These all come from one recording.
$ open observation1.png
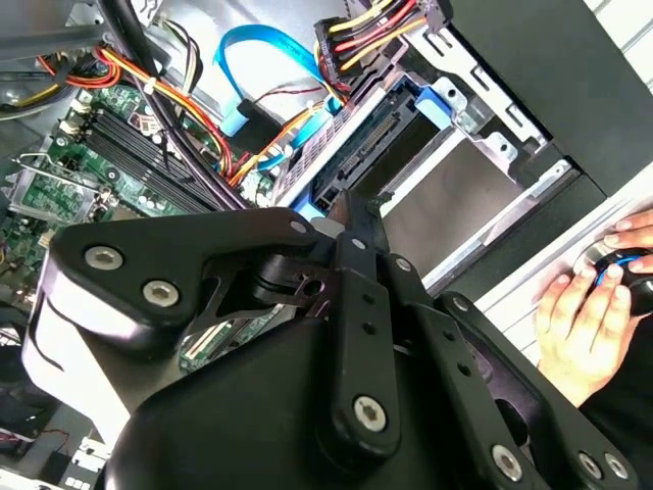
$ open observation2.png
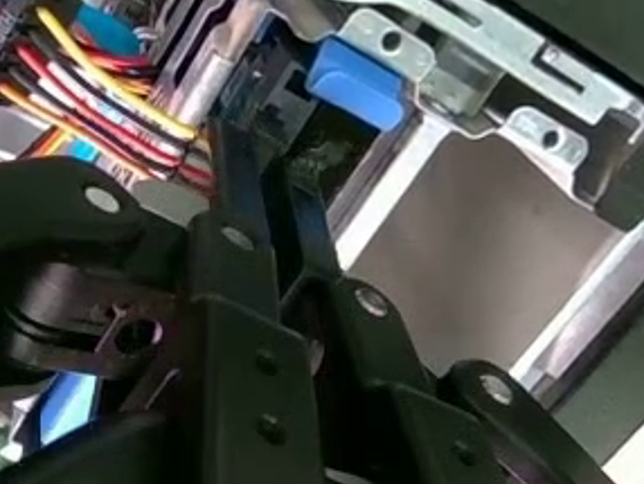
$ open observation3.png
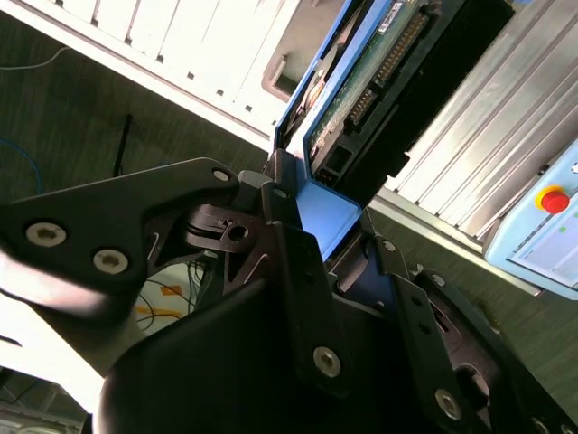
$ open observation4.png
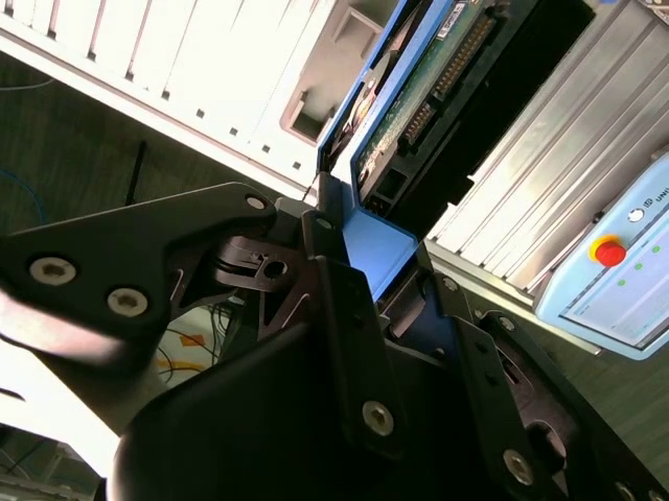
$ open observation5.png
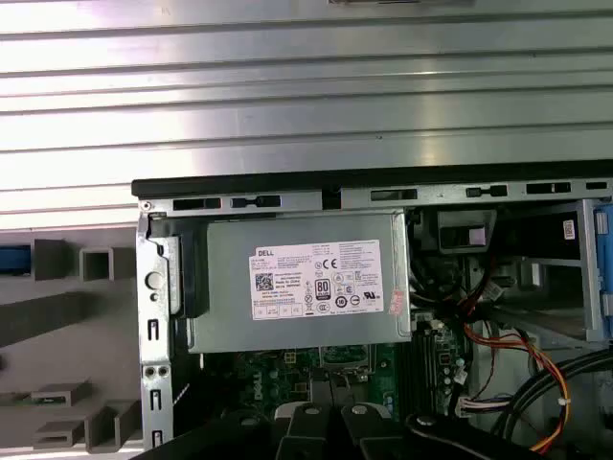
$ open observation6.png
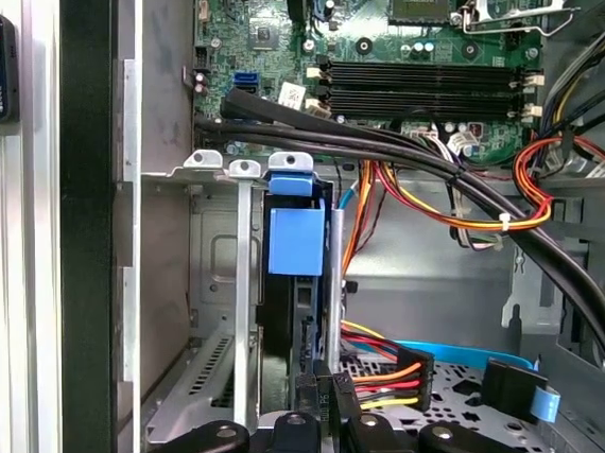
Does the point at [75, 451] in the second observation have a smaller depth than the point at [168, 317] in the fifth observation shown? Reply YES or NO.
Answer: YES
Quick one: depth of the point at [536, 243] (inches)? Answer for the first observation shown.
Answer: approximately 7.4 inches
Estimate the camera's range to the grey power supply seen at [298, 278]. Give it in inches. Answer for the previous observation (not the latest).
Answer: approximately 8.7 inches
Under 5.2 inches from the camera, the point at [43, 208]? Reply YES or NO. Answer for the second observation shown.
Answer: YES
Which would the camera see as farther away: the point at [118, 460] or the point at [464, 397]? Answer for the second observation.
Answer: the point at [464, 397]
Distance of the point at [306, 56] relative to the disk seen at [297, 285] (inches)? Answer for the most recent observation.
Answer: approximately 7.6 inches
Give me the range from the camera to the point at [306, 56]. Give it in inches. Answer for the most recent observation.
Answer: approximately 11.8 inches
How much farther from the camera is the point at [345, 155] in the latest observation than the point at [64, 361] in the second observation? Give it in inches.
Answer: 5.0 inches
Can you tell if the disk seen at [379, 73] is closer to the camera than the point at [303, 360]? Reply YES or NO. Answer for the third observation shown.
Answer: NO
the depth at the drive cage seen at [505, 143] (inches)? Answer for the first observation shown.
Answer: approximately 7.1 inches
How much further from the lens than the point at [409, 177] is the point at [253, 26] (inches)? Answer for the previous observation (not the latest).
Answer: approximately 6.7 inches
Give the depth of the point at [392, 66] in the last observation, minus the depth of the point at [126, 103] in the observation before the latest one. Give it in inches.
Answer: -3.4 inches
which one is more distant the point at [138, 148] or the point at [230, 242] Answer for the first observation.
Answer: the point at [138, 148]
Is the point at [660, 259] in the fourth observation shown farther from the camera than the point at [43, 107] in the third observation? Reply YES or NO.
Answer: NO
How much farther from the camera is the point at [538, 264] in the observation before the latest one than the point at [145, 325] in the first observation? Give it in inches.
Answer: 12.0 inches
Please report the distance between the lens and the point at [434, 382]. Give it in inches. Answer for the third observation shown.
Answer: approximately 2.9 inches
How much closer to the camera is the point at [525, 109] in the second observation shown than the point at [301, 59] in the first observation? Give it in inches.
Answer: 1.5 inches
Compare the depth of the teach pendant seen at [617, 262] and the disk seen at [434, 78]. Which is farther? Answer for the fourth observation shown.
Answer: the teach pendant
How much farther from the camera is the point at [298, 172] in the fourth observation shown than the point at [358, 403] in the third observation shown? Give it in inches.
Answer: 16.4 inches
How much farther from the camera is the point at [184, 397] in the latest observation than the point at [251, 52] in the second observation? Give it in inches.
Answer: 2.1 inches
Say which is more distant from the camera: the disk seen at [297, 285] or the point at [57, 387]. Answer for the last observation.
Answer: the point at [57, 387]
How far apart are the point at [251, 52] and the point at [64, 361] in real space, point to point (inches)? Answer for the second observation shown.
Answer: approximately 3.0 inches
